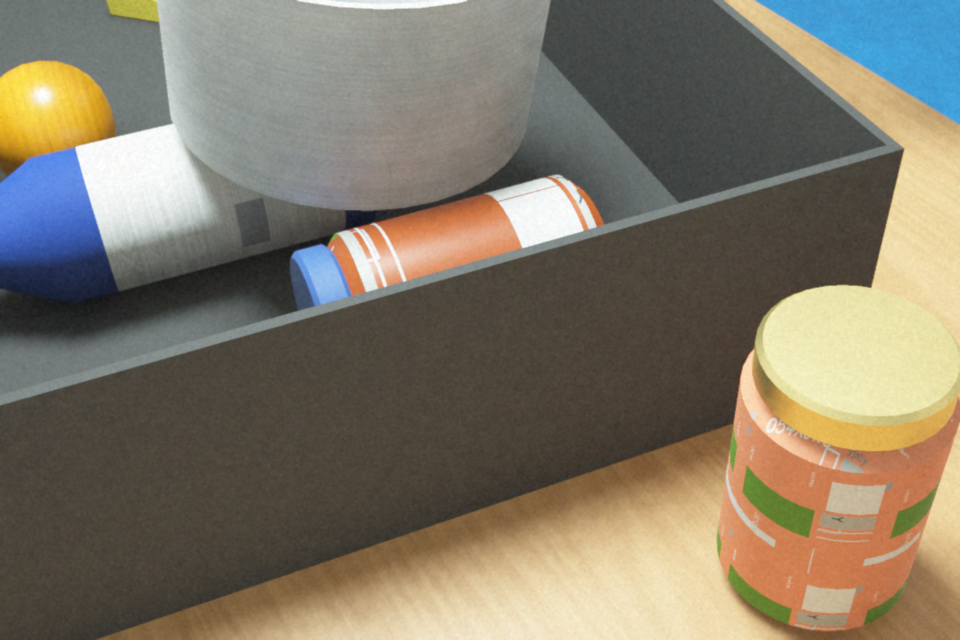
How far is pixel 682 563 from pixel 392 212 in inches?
9.83

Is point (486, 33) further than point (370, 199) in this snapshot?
No

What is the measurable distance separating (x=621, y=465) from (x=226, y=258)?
8.22 inches

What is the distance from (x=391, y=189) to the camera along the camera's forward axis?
49.6 cm

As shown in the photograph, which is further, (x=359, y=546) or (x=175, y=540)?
(x=359, y=546)

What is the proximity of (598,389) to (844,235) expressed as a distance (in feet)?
0.357

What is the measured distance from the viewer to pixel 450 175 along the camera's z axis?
0.505 metres

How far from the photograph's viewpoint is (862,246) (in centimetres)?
45.8

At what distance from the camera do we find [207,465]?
1.308ft

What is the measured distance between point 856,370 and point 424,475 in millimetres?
162

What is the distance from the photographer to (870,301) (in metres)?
0.389

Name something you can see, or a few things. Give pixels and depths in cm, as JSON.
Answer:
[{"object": "jar", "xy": [836, 455], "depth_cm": 36.3}]

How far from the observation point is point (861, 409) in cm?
35.3

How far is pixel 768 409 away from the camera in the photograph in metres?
0.376

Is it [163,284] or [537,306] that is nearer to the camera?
[537,306]

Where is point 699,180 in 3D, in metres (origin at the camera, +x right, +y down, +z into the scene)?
(0.106, -0.067, 0.580)

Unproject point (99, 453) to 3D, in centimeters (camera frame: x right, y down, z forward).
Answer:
(-12.0, 4.2, 37.8)

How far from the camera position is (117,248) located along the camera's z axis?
52.6cm
